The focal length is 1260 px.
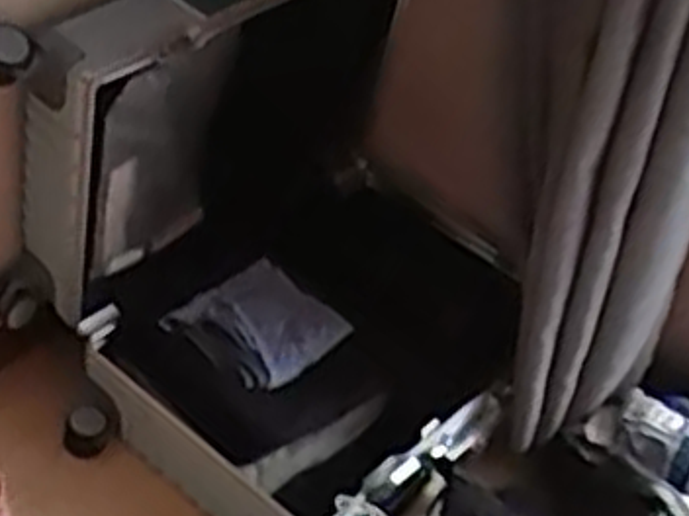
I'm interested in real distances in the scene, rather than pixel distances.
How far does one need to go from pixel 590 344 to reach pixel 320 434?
322 millimetres

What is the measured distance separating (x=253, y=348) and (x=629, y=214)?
0.441m

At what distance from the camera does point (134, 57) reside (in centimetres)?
129.3

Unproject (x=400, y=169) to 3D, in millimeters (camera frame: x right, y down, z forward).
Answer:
(74, -120, 1708)

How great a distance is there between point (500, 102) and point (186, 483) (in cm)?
57.1

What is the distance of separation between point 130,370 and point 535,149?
1.729 ft

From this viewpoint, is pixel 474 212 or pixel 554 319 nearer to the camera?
pixel 554 319

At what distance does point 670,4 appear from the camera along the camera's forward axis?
1.228 metres

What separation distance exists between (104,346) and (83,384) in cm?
5.5

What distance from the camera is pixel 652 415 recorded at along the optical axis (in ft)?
4.883

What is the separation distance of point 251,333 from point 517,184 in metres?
0.360

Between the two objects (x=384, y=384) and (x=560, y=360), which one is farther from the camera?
(x=384, y=384)

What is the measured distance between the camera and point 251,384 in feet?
4.700

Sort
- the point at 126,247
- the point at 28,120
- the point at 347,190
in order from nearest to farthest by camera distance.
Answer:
1. the point at 28,120
2. the point at 126,247
3. the point at 347,190

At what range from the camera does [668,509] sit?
1.384m

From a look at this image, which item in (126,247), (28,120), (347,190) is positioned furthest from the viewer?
(347,190)

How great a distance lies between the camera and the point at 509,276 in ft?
5.259

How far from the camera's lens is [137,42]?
1299mm

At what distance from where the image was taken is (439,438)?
1405mm

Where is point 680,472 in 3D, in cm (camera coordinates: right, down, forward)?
(37.7, 24.2, 146.5)

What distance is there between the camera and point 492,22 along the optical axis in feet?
4.902

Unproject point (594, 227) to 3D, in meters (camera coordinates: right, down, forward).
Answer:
(0.270, -0.033, 1.397)

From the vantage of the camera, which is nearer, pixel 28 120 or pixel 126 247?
pixel 28 120
